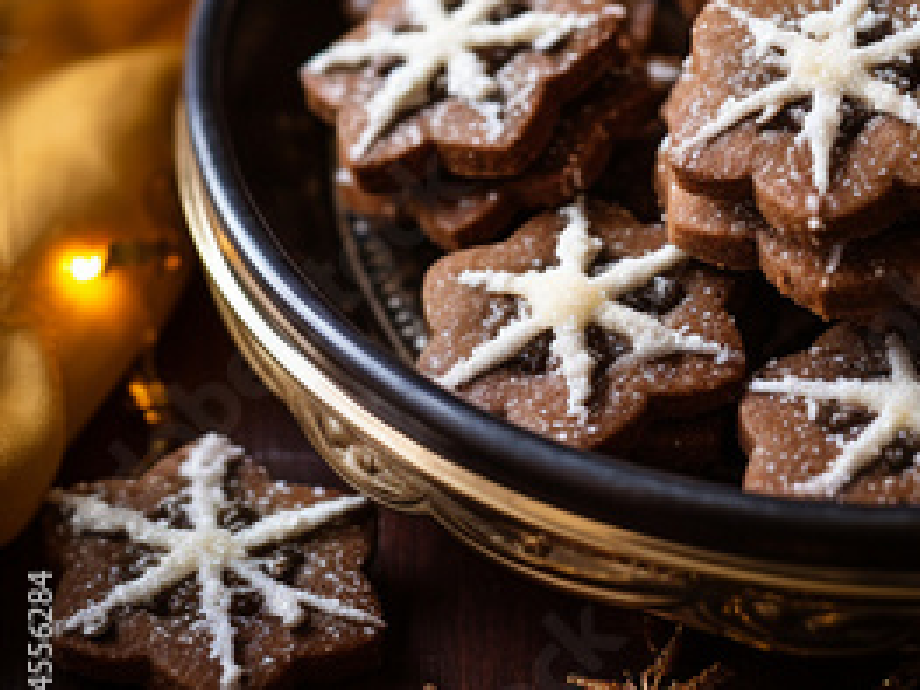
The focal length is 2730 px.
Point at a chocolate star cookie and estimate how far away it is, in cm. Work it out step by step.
Location: (211, 583)
Edge pixels: (54, 558), (379, 607)
Apparent size = sqrt((379 - 54)^2 + (607 - 558)^2) = 329 px
Physical size ≈ 5.9 cm
Distance from the camera = focal length * physical size / apparent size = 2730 * 5.9 / 329 = 49.0 cm
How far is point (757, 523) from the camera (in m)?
0.437
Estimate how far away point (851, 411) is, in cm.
46.7
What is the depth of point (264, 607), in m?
0.490
